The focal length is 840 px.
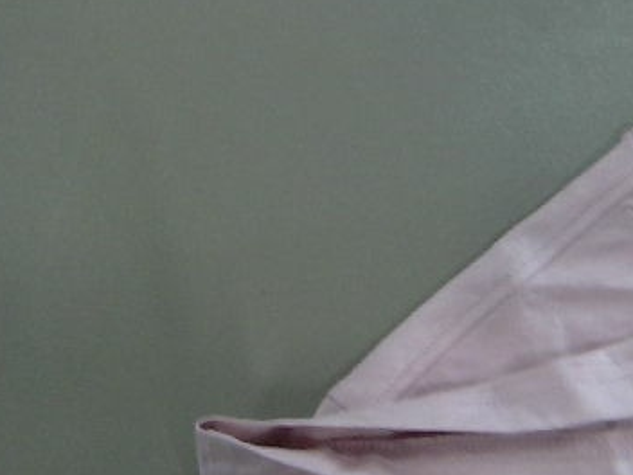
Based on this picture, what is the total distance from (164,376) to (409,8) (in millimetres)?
148

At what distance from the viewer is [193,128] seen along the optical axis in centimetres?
27.5

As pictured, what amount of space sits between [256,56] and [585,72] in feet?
0.366

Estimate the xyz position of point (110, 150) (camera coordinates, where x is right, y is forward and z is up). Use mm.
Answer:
(-68, 272, 29)

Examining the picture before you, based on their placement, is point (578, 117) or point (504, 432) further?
point (578, 117)

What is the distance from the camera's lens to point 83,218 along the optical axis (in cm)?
26.6

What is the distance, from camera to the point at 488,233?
0.268 meters

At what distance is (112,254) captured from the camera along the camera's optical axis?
0.264 meters

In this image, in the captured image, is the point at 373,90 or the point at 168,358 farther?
the point at 373,90

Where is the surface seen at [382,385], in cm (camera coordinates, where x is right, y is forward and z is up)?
(2.0, 25.5, -4.4)

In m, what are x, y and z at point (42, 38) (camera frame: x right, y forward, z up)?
(-0.095, 0.282, 0.068)

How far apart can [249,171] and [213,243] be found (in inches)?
1.04

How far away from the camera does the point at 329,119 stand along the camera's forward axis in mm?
276

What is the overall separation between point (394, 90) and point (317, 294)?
0.073 metres

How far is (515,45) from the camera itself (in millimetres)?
283

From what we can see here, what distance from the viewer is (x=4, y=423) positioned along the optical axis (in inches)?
9.89

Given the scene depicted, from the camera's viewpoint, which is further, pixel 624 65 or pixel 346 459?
pixel 624 65

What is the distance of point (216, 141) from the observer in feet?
0.899

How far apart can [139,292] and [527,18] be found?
0.160 meters

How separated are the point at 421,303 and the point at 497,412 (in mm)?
39

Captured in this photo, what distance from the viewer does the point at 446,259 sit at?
0.871 feet
